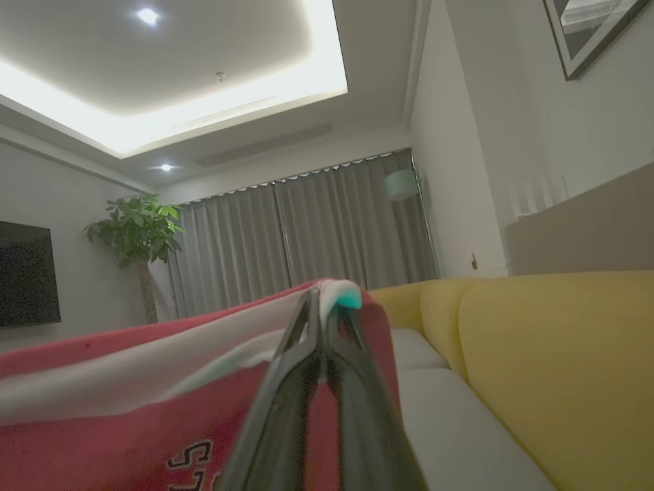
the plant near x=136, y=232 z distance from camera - 3.02 m
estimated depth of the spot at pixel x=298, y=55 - 2.58 m
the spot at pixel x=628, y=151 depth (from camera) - 1.10 m
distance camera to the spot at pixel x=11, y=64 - 2.14 m
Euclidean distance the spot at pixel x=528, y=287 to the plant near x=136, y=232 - 3.14 m
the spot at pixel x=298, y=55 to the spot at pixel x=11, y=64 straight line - 1.89 m
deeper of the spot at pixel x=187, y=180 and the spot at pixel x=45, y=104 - the spot at pixel x=187, y=180
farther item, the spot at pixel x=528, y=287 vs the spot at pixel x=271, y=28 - the spot at pixel x=271, y=28
